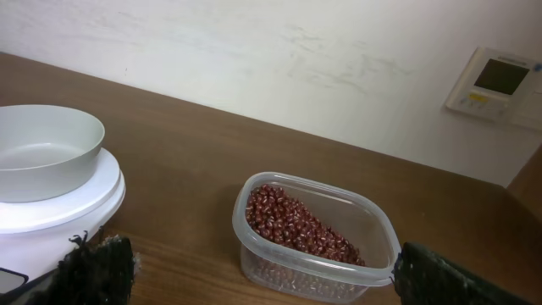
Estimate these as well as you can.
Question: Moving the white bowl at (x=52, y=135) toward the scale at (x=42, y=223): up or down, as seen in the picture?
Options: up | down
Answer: down

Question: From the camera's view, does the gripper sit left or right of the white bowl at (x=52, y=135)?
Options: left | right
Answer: right

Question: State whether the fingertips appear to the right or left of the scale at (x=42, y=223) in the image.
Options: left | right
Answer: right

